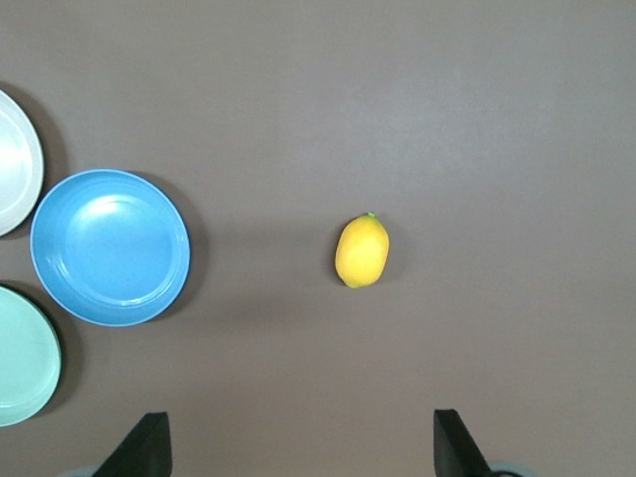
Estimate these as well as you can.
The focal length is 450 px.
Query: Nearer to camera: the spot at pixel (74,457), or the lemon near (362,249)?
(a) the lemon near (362,249) (b) the spot at pixel (74,457)
Result: (a) the lemon near (362,249)
Query: what depth is the blue plate near (109,247) at
(a) 111.0 centimeters (b) 58.2 centimeters
Result: (b) 58.2 centimeters
Query: Depth estimate for the spot at pixel (51,191), please.
(a) 55.7 centimeters (b) 102.3 centimeters
Result: (a) 55.7 centimeters
Query: Depth of the spot at pixel (33,118) from the viewer?
(a) 122.5 centimeters (b) 27.0 centimeters (c) 57.5 centimeters (d) 260.7 centimeters
Result: (c) 57.5 centimeters
